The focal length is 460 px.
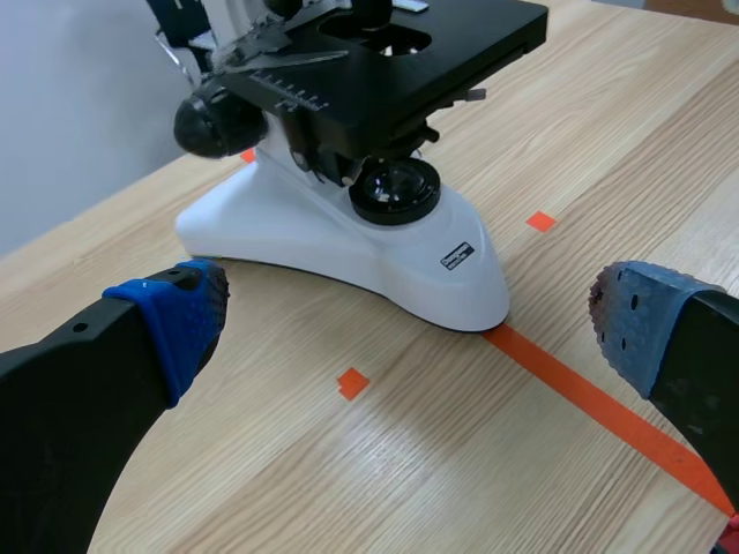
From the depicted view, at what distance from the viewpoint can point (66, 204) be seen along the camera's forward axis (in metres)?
1.208

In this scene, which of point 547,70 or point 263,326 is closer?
point 263,326

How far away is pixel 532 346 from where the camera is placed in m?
0.316

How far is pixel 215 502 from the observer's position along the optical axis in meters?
0.281

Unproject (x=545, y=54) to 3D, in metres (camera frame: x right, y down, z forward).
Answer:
(0.217, -0.291, 0.568)

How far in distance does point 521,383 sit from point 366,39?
0.232 meters

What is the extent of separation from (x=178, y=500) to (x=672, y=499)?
29.0cm

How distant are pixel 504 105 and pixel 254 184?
0.990 ft

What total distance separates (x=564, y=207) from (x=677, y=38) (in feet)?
1.108

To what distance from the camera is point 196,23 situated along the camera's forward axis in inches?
41.08

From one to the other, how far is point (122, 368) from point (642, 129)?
0.509m

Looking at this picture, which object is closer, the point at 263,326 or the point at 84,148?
the point at 263,326

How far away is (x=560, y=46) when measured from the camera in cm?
57.4

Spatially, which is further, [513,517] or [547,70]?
[547,70]

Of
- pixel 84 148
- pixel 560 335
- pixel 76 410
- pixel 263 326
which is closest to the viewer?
pixel 76 410

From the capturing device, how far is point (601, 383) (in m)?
0.291

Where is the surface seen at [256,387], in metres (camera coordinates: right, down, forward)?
(-0.084, 0.074, 0.329)

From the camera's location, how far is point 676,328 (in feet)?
0.280

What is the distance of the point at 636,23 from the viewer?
57.9cm

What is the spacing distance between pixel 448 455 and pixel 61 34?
126.0 centimetres

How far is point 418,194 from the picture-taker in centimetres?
30.5

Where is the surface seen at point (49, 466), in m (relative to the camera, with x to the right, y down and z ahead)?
(-0.047, 0.026, 0.065)

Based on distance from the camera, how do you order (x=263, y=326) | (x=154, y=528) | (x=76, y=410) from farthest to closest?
(x=263, y=326) > (x=154, y=528) > (x=76, y=410)
